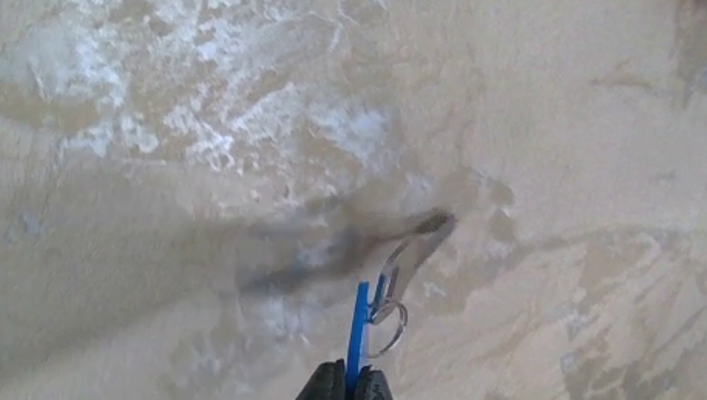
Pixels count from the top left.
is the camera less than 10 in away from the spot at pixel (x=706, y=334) no
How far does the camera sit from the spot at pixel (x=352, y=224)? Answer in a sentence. The spot at pixel (x=352, y=224) appears at a camera distance of 7.7 in.
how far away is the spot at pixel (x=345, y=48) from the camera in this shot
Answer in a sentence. From the viewpoint of this photo, the spot at pixel (x=345, y=48) is 7.1 in away.
